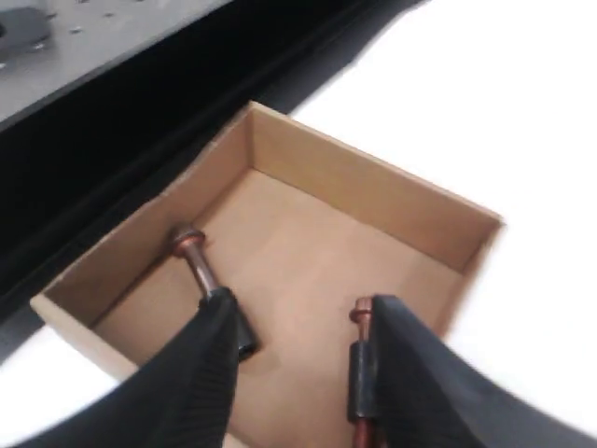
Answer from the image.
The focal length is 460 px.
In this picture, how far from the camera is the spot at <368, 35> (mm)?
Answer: 380 mm
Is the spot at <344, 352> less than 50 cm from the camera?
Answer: yes
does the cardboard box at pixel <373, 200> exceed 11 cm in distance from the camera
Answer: yes
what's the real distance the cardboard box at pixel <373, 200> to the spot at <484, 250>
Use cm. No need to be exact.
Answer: 7 cm
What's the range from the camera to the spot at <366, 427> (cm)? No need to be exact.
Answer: 20 cm
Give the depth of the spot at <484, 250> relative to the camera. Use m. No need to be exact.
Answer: 0.24 m
